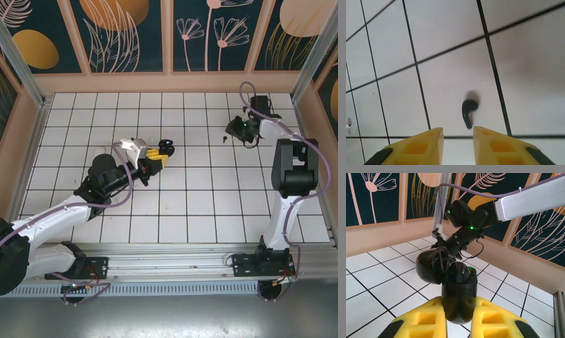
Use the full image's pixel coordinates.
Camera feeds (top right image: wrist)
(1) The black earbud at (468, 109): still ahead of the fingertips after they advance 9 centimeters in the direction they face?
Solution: No
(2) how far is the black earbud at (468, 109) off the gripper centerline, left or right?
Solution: I'd say 1.1 centimeters to the right.
